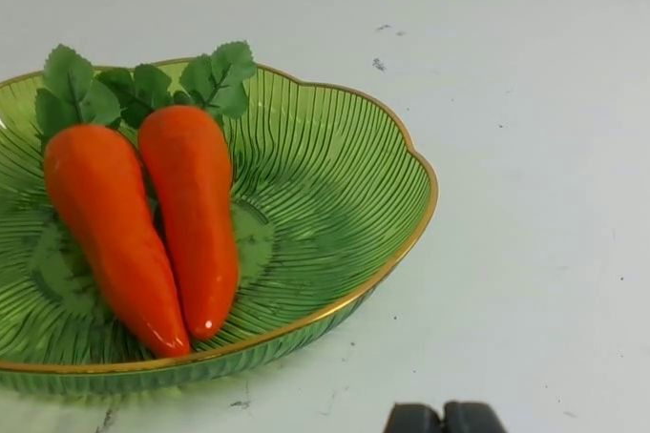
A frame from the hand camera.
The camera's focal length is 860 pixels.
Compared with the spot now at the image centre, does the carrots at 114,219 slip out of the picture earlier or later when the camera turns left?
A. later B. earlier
A
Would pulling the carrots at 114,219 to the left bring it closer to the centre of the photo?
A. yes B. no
B
